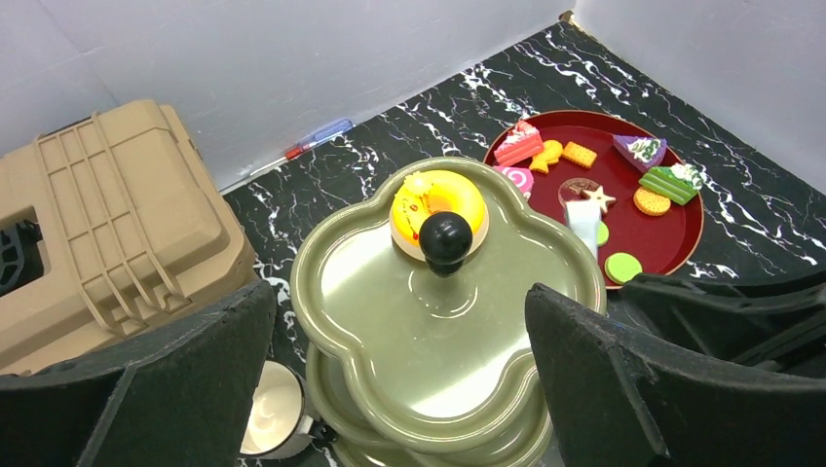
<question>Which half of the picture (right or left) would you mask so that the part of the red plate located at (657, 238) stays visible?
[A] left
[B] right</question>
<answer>A</answer>
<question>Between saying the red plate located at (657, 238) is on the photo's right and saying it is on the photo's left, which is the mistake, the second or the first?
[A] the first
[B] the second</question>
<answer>B</answer>
